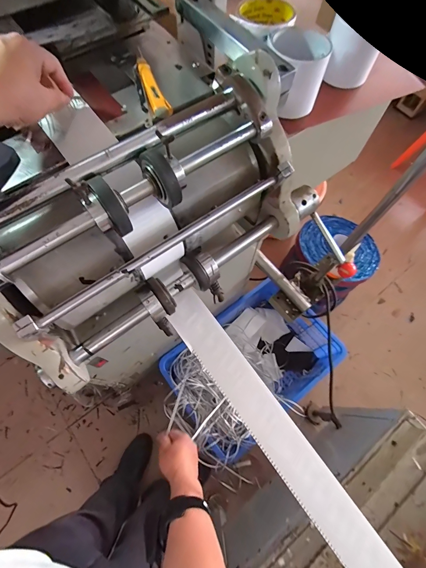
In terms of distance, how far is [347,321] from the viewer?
53.12 inches

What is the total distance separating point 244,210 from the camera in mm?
454

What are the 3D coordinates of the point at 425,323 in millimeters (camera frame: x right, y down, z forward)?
(999, 187, 1328)

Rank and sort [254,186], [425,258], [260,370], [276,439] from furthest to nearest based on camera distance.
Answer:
[425,258], [260,370], [276,439], [254,186]

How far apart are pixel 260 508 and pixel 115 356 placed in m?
0.599

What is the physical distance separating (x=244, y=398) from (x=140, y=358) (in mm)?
465

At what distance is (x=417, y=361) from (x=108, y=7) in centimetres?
155.6

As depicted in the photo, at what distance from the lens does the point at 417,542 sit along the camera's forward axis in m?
0.509

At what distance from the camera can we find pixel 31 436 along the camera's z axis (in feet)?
3.646

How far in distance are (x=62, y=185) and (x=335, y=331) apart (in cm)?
127.3

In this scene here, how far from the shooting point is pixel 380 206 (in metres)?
0.541

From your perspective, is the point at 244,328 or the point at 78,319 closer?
the point at 78,319

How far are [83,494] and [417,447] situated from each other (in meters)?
1.083

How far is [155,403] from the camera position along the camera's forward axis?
1191 mm

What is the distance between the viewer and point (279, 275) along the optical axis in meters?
0.900

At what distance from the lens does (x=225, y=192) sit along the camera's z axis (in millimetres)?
408

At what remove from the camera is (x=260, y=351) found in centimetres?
122.8

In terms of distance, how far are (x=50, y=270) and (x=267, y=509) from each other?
858mm

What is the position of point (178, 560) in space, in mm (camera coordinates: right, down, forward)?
(-45, 359, 366)

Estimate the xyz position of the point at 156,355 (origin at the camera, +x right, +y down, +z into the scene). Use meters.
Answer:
(-0.188, 0.238, 0.945)

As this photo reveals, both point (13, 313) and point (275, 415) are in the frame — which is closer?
point (13, 313)

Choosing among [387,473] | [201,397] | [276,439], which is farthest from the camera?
[201,397]

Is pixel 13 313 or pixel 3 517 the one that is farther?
pixel 3 517
